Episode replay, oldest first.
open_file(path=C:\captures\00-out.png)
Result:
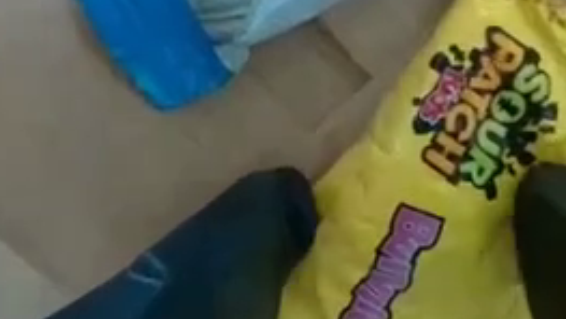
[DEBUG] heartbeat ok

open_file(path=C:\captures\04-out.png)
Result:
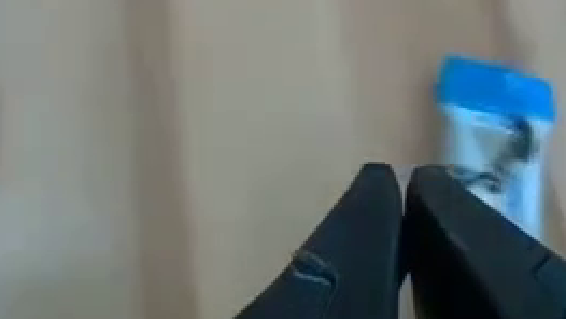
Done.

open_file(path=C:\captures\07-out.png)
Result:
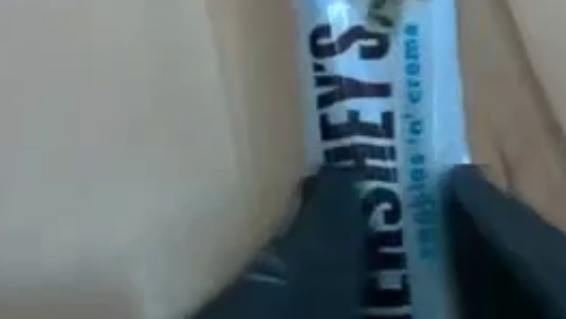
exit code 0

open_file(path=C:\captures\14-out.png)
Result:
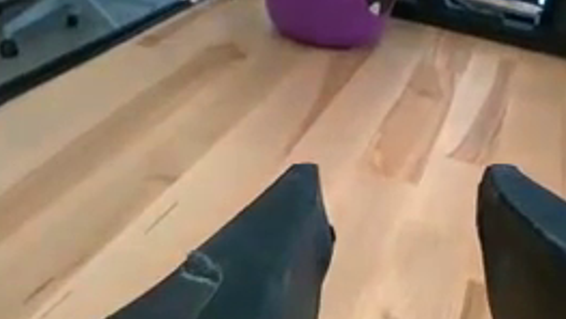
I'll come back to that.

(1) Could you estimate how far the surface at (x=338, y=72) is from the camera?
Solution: 59.6 cm
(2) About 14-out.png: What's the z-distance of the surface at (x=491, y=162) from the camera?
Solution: 48.5 cm
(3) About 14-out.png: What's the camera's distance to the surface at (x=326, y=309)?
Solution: 34.5 cm
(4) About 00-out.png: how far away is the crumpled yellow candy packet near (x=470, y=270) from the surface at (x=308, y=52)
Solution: 3.8 cm
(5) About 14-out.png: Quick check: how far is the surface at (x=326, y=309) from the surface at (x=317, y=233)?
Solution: 26.1 cm
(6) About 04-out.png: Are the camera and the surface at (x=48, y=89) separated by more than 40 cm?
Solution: No
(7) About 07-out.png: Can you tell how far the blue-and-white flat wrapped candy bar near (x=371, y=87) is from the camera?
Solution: 8.6 cm
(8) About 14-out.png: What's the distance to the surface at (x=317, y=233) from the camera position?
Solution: 9.1 cm
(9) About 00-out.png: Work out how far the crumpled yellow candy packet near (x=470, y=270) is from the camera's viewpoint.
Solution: 10.0 cm
